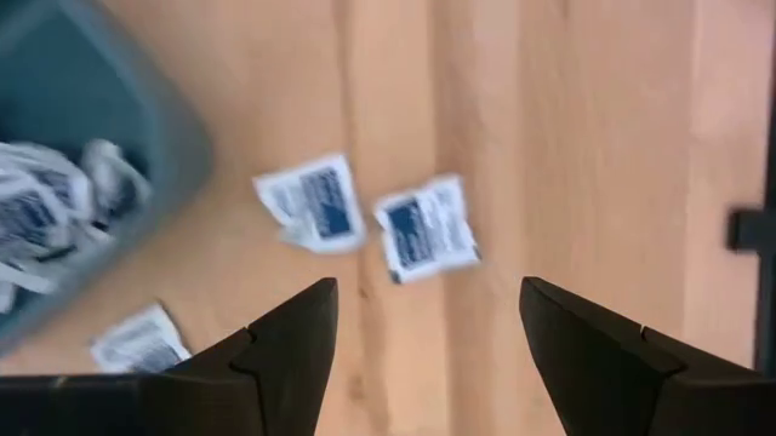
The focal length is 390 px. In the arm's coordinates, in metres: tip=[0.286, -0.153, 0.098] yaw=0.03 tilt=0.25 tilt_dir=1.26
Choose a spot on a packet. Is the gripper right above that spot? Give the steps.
Packet: at (429, 246)
Where the gripper would land: (396, 237)
Offset right in the picture ~ 0.017 m
Offset up in the picture ~ -0.006 m
Picture right, in the arm's axes = (cos(yaw), sin(yaw)) = (cos(0.03), sin(0.03)) = (1.000, 0.030)
Picture up, in the arm's axes = (-sin(yaw), cos(yaw)) = (-0.030, 1.000)
Move = offset right * picture right + offset up * picture up = 0.017 * (1.000, 0.030) + (-0.006) * (-0.030, 1.000) = (0.017, -0.005) m
Target = tip + move = (0.286, -0.153) + (0.017, -0.005) = (0.303, -0.158) m
Distance to move = sqrt(0.017**2 + (-0.005)**2) = 0.018 m
Lined up (within 0.02 m)? 0.018 < 0.02, so yes
